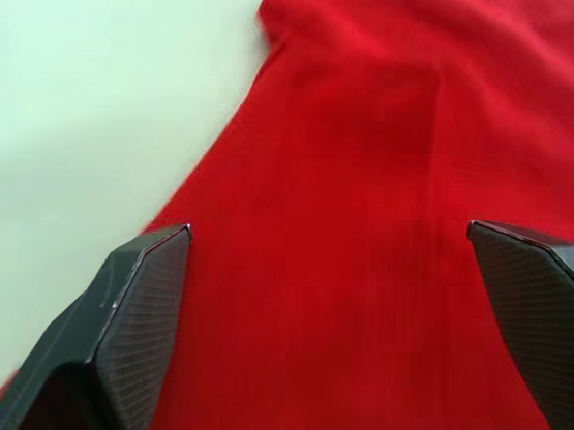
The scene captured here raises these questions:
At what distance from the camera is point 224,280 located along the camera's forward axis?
3.83 inches

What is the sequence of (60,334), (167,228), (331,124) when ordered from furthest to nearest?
(331,124)
(167,228)
(60,334)

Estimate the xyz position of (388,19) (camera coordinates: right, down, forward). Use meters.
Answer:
(0.038, -0.074, 0.150)

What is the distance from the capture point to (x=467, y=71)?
13.4cm

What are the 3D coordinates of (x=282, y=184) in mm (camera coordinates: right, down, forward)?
(-1, -8, 112)

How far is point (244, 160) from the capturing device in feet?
0.39

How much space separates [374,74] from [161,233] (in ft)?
0.28

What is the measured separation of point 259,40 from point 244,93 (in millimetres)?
28

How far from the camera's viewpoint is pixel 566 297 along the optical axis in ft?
0.21

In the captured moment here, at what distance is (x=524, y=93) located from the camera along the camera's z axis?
0.13 metres

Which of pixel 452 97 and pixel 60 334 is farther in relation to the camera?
pixel 452 97

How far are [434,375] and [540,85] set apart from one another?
0.346 feet

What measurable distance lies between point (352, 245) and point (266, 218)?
0.076 ft

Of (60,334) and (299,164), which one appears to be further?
(299,164)

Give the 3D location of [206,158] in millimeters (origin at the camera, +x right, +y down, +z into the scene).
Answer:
(-25, -17, 124)

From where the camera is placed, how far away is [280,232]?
4.11 inches

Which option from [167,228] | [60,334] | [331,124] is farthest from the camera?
[331,124]

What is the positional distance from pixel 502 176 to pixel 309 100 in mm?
62

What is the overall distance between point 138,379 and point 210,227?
0.05 m

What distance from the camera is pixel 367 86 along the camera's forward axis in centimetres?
12.6

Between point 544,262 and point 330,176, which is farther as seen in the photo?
point 330,176

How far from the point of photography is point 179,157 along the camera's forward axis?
0.410 feet

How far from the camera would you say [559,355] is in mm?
68
